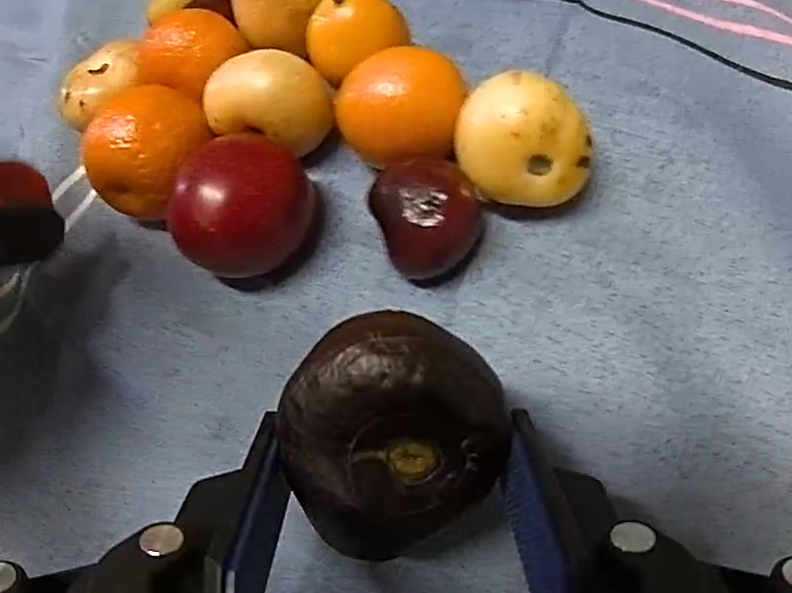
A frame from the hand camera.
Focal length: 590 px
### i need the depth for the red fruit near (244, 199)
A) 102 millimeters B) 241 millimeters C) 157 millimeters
C

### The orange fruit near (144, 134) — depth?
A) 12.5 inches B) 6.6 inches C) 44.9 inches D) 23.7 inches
B

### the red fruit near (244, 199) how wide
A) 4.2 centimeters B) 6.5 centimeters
A

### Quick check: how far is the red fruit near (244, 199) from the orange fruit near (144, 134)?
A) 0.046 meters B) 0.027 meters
A

